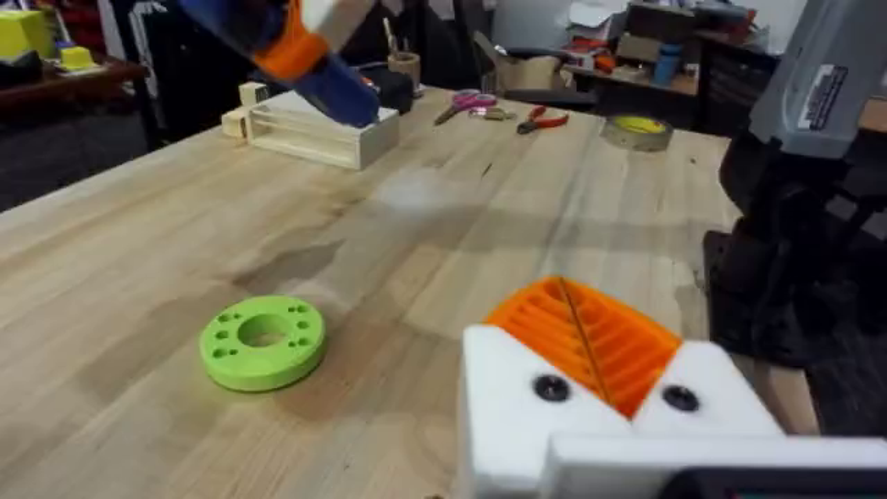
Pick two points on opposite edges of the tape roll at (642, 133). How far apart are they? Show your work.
True size: about 10.1 cm
Edges: (604, 127), (669, 138)
Size in the image = sqrt((669 - 604)^2 + (138 - 127)^2) = 66 px
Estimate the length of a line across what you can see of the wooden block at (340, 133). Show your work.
True size: about 21.0 cm
Edges: (247, 117), (396, 143)
Size in the image = sqrt((396 - 247)^2 + (143 - 117)^2) = 151 px
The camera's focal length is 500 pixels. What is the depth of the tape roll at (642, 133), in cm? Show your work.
Distance = focal length * true size / size in the image = 500 * 10.1 / 66 = 76.5 cm
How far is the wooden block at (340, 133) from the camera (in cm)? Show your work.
Distance = focal length * true size / size in the image = 500 * 21.0 / 151 = 69.5 cm
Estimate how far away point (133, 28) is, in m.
2.197
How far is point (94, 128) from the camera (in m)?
3.073
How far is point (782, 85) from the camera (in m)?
0.373
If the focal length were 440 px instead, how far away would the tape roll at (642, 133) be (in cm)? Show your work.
Distance = focal length * true size / size in the image = 440 * 10.1 / 66 = 67.3 cm
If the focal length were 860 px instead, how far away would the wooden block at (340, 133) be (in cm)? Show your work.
Distance = focal length * true size / size in the image = 860 * 21.0 / 151 = 119.6 cm
